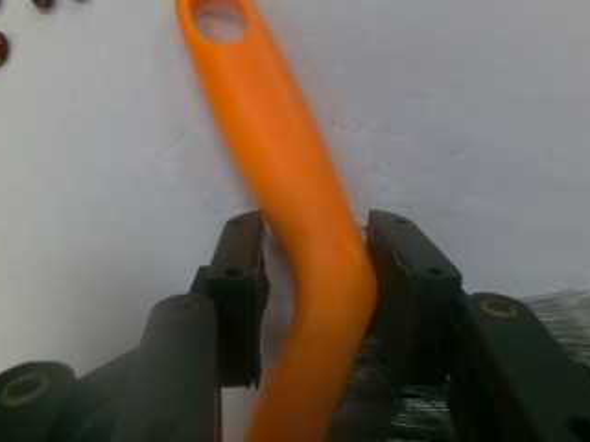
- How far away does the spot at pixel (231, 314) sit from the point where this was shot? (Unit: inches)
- About 2.8 inches from the camera.
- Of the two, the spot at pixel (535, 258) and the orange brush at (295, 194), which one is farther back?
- The spot at pixel (535, 258) is further.
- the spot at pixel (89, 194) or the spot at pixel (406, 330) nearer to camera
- Closer: the spot at pixel (406, 330)
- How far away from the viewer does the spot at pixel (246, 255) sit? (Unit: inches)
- Roughly 3.0 inches.
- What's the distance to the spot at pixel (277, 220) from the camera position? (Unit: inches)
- About 3.5 inches from the camera.
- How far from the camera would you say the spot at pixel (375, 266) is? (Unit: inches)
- Depth: 3.4 inches.
